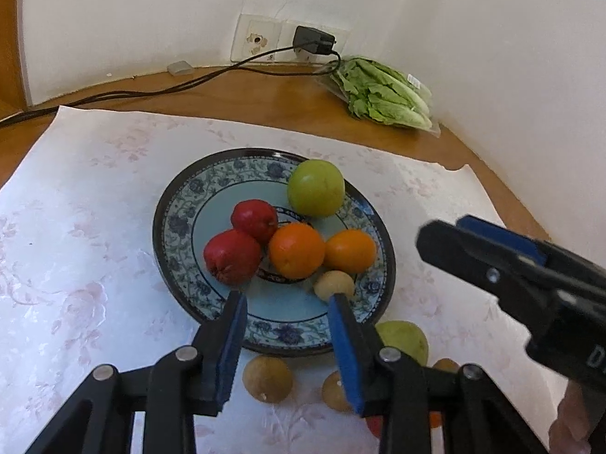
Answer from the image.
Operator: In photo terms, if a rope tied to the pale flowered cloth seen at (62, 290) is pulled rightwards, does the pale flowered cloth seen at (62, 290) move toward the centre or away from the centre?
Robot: toward the centre
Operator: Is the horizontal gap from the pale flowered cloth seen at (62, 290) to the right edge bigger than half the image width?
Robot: yes
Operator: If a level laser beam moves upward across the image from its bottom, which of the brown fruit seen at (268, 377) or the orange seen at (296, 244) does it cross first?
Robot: the brown fruit
